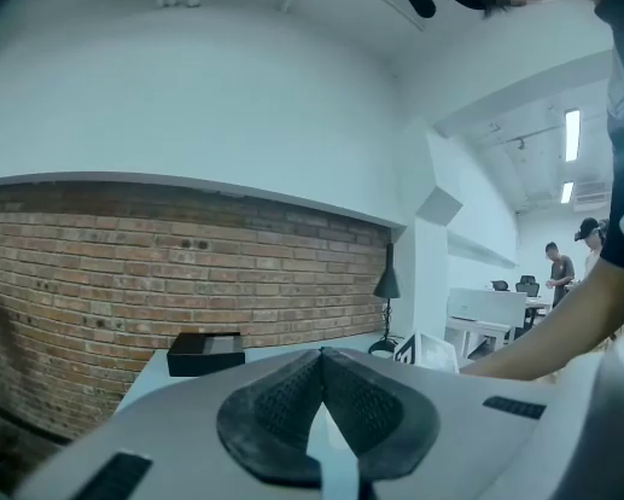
> How far off is pixel column 291, row 91 from whoever took this picture?
A: 767 mm
B: 1426 mm
C: 2650 mm
A: 767 mm
> How far is pixel column 386, row 333 away from pixel column 425, row 232?
A: 662 mm
B: 2685 mm
C: 5405 mm
D: 1333 mm
A: 662 mm
> Identify whichever of pixel column 433, row 271 and pixel column 180, row 178 lies farther from the camera.
A: pixel column 433, row 271
B: pixel column 180, row 178
A: pixel column 433, row 271
> What's the z-distance of pixel column 386, row 333 from the camera?
A: 1350 mm
B: 808 mm
B: 808 mm
